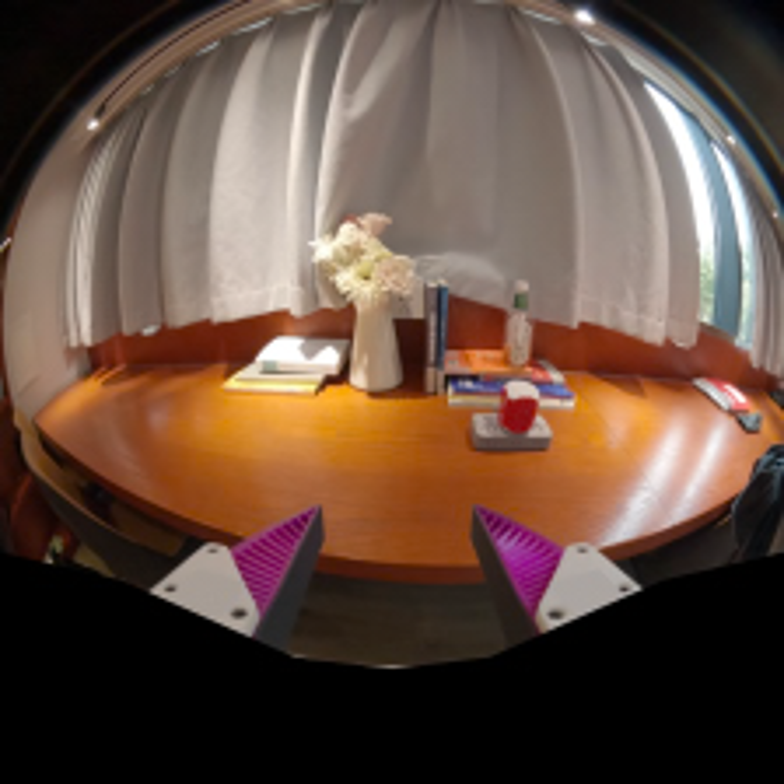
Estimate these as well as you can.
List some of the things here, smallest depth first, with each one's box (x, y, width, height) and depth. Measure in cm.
red cup: [497, 382, 42, 52], 45.7 cm
gray box: [472, 413, 81, 39], 48.1 cm
white flower bouquet: [312, 214, 101, 90], 57.2 cm
white bottle: [504, 280, 28, 88], 62.3 cm
book: [448, 378, 130, 32], 62.6 cm
book: [452, 374, 122, 25], 65.8 cm
white vase: [350, 298, 52, 94], 67.5 cm
book: [444, 350, 120, 35], 71.9 cm
book: [256, 336, 94, 38], 75.2 cm
book: [231, 364, 95, 18], 76.7 cm

